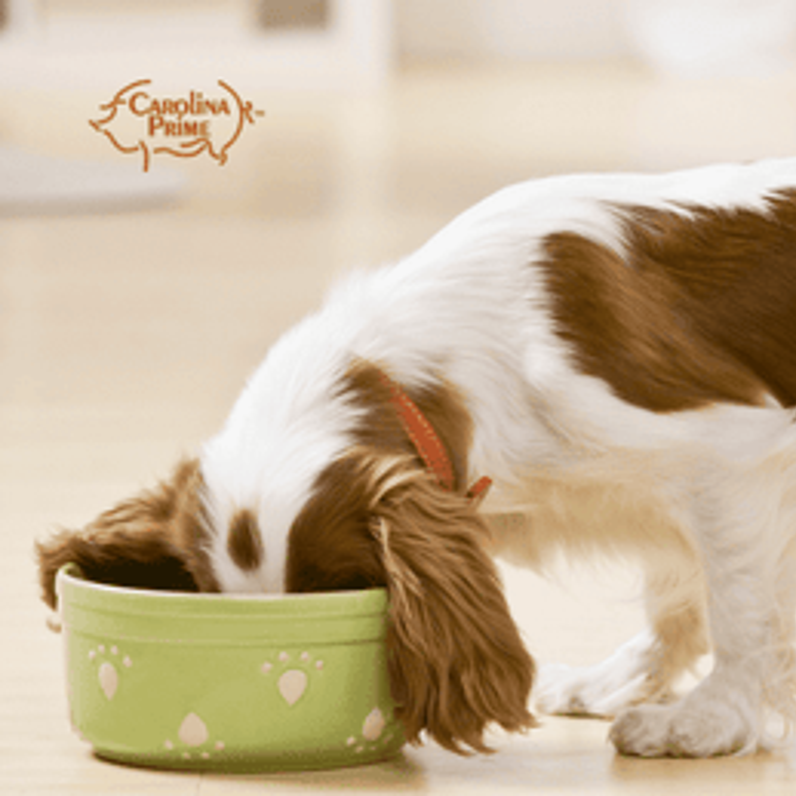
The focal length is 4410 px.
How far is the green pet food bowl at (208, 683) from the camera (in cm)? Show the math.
Endpoints: (64, 663), (390, 689)
Physical size ≈ 36.8 cm
Size in pixels = √((390 - 64)² + (689 - 663)²) = 327 px
Distance = focal length × physical size / size in pixels = 4410 × 36.8 / 327 = 496.3 cm
